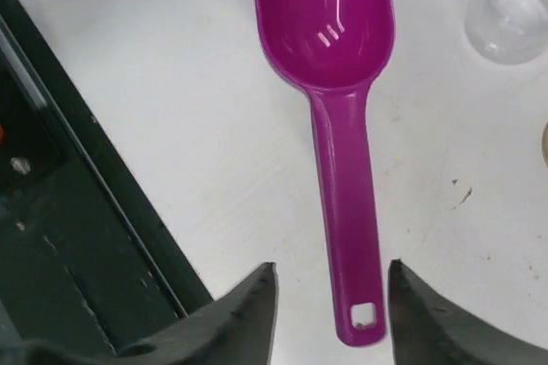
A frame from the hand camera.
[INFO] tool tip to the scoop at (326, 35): 9.8 centimetres
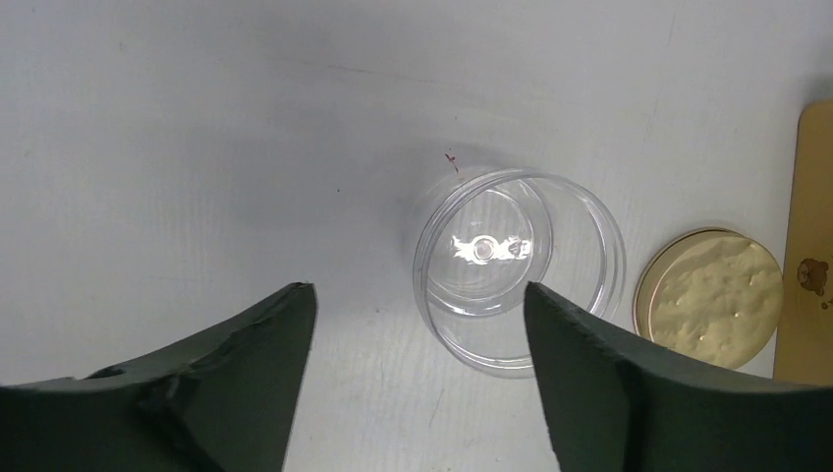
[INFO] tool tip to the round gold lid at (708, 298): 17.6 centimetres
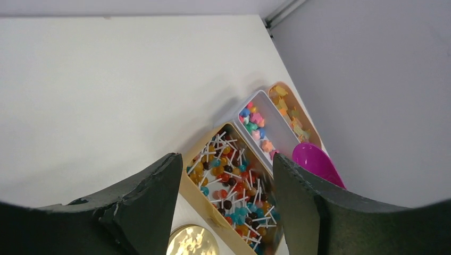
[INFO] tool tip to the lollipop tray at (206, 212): 19.1 centimetres
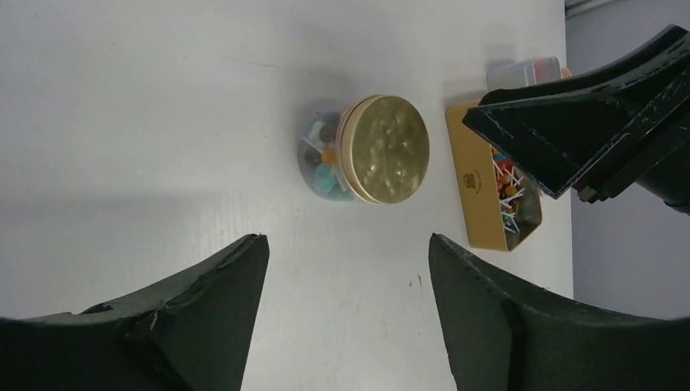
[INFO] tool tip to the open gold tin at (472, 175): 32.2 centimetres
